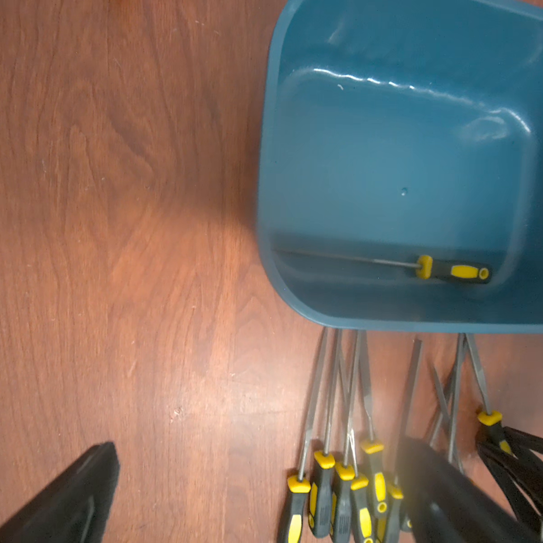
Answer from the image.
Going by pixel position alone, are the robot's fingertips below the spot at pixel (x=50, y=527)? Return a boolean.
False
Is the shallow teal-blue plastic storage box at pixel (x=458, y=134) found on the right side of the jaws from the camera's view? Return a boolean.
True
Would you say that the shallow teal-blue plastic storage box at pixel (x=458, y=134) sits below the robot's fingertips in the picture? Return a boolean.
False
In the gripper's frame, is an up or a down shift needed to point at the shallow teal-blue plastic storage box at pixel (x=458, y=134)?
Up
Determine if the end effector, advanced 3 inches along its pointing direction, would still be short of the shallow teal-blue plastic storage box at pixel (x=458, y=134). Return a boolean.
True
